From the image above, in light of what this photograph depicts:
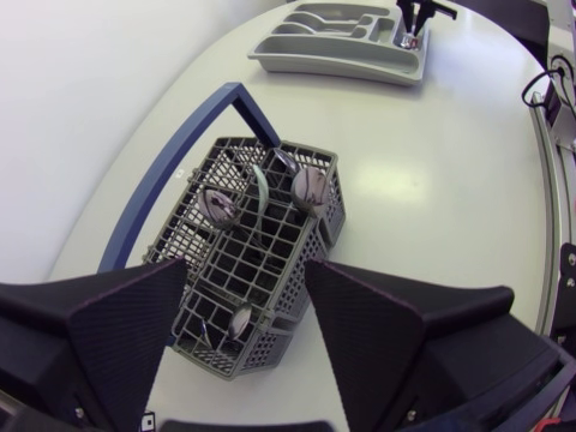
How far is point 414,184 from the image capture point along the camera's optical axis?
0.336 metres

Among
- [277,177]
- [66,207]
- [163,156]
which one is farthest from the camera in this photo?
[66,207]

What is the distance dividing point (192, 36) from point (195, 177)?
695mm

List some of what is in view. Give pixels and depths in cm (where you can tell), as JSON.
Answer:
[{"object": "basket", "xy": [255, 349]}, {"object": "spoon", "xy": [311, 185], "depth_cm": 22.1}]

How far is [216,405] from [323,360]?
0.145m

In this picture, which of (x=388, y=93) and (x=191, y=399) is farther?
(x=388, y=93)

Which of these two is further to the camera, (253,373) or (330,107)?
(330,107)

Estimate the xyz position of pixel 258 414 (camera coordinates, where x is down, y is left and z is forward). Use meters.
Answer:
(0.235, 0.024, 0.258)

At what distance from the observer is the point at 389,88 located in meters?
0.423

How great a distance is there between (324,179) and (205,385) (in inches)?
11.28

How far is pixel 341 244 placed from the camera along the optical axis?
1.088 ft

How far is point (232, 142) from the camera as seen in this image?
0.948ft

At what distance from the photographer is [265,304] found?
8.07 inches

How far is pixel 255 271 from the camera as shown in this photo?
0.222m

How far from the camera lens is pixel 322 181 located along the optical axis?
0.737ft

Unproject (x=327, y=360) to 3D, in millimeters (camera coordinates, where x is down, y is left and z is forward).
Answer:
(161, -48, 273)

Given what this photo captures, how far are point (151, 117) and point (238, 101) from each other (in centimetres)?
53.7

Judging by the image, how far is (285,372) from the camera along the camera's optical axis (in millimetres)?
278
